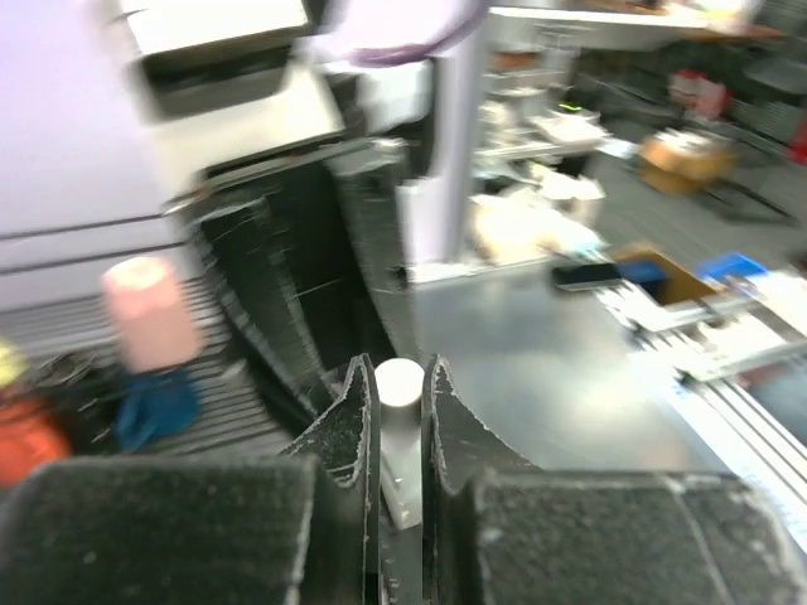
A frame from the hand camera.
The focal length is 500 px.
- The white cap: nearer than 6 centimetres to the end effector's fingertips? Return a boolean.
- True
